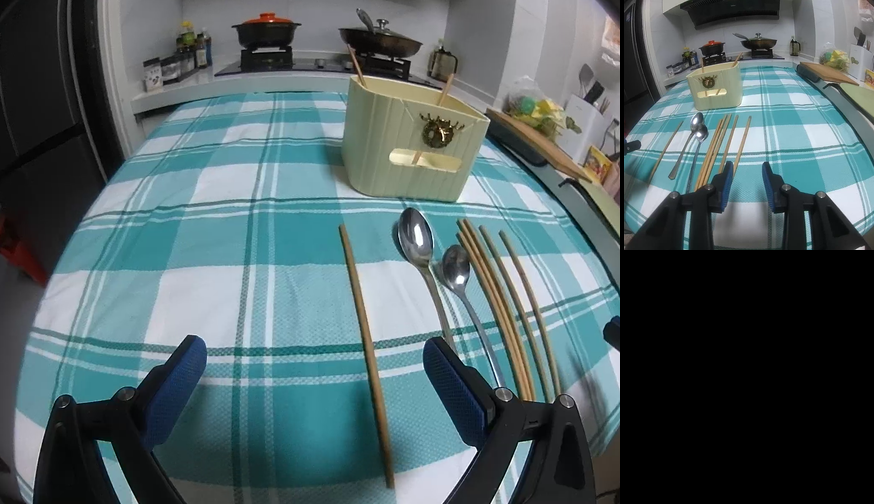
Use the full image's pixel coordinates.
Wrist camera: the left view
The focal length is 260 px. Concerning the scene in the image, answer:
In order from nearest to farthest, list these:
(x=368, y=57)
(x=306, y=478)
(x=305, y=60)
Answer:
1. (x=306, y=478)
2. (x=368, y=57)
3. (x=305, y=60)

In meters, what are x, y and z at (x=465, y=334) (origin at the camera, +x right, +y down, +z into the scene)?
(0.130, 0.067, 0.181)

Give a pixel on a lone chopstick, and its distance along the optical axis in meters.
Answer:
(365,347), 0.175 meters

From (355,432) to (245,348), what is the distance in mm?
95

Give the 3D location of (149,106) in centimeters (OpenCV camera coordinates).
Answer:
(-46.8, -43.0, 56.5)

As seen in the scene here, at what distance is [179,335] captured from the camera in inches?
6.82

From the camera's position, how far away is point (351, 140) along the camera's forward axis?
0.972ft

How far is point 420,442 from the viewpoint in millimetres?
125

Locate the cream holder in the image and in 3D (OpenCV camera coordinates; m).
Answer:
(413, 140), at (0.108, -0.119, 0.243)

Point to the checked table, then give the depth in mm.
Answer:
(155, 255), 225 mm

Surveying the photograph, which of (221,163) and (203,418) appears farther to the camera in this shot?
(221,163)

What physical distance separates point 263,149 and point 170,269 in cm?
24.1

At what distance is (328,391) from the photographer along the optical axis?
0.153 m

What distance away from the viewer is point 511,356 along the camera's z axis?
161 millimetres

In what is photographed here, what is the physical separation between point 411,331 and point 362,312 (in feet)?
0.133

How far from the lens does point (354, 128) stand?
27.5 cm

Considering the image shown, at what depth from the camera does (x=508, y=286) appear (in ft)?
0.709

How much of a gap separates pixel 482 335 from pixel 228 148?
0.416 metres

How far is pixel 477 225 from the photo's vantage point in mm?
281

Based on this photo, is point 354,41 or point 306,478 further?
point 354,41
